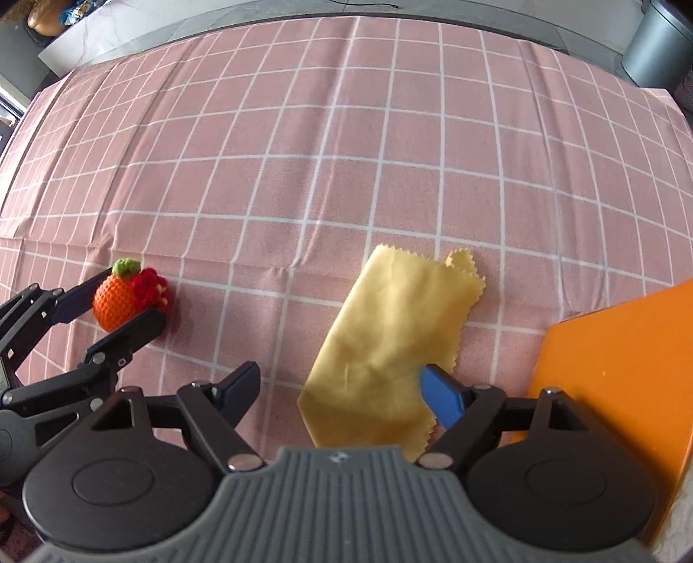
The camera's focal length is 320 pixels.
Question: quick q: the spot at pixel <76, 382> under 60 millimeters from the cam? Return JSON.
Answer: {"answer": false}

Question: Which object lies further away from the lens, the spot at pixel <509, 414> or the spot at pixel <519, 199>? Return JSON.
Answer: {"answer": "spot at pixel <519, 199>"}

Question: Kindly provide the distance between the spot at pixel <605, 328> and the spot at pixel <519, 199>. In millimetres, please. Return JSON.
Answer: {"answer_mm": 106}

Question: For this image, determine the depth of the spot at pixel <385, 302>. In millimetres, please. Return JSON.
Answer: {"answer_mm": 155}

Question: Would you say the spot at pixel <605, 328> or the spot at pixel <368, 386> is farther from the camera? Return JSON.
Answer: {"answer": "spot at pixel <368, 386>"}

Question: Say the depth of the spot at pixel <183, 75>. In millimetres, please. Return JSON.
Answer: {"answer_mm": 243}

